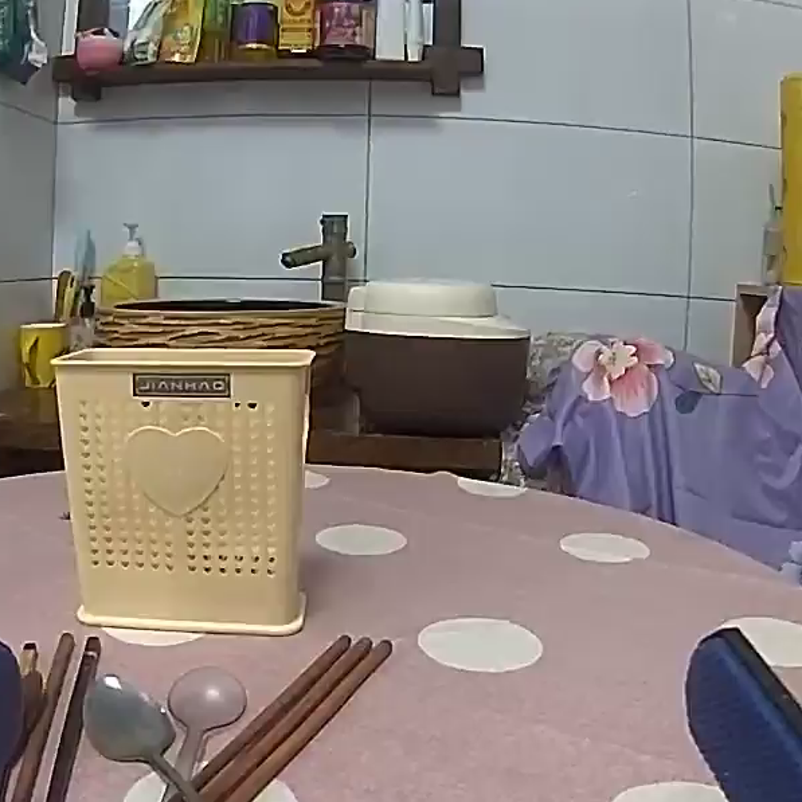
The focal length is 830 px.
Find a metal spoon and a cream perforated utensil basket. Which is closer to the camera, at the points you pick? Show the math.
Metal spoon: pixel (125, 724), depth ~ 32.8 cm
Cream perforated utensil basket: pixel (186, 446), depth ~ 43.8 cm
Compare the depths: 32.8 < 43.8
Closer to the camera: metal spoon
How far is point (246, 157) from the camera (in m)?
1.445
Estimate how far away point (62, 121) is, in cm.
145.2
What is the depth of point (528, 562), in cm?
57.9
